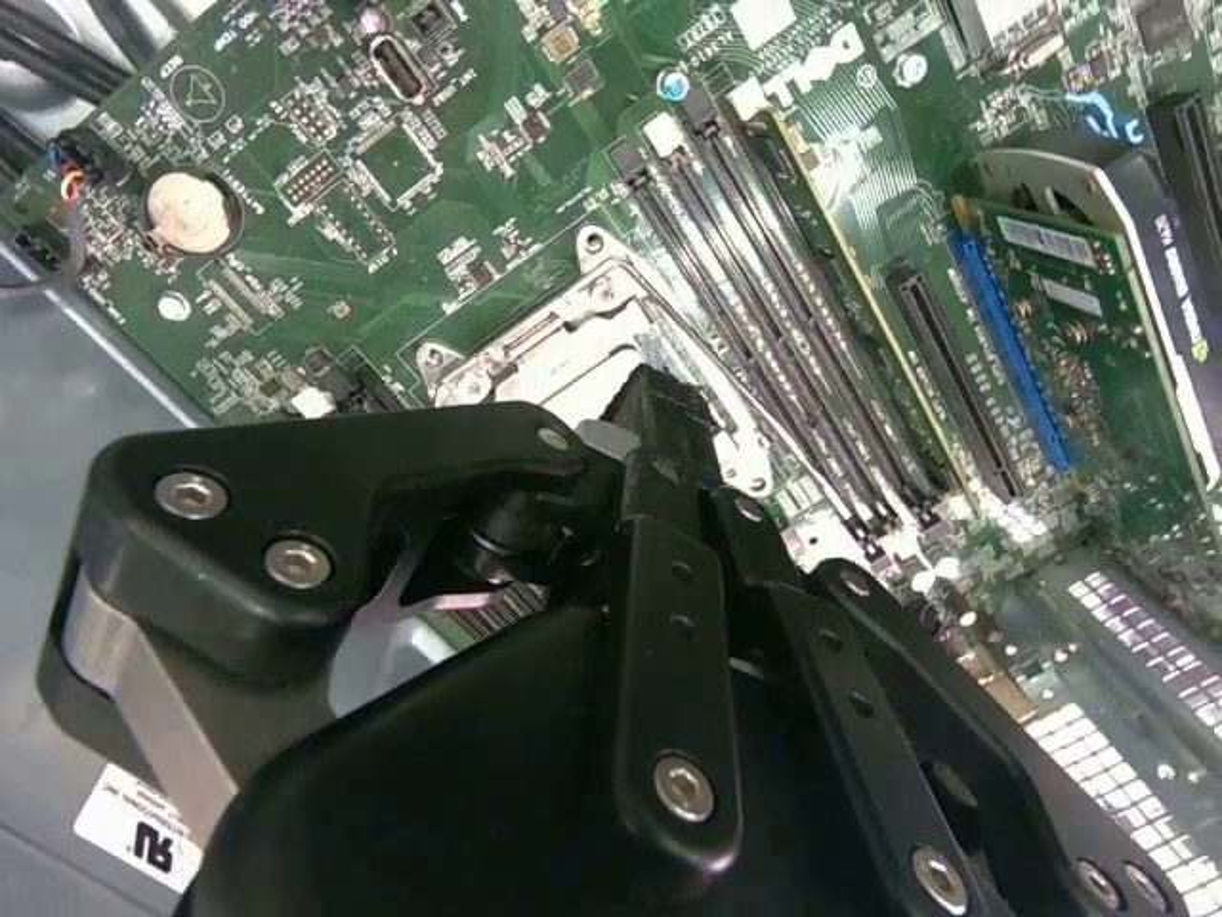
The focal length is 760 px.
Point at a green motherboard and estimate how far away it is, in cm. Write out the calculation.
Pixel: (350, 190)
Edges: (105, 316), (1150, 316)
Apparent span = 1150 − 105 = 1045 px
Actual span ≈ 25.5 cm
Distance from the camera = focal length × actual span / apparent span = 760 × 25.5 / 1045 = 18.5 cm
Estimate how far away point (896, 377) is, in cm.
21.7
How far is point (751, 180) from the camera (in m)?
0.201
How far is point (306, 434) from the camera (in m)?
0.089
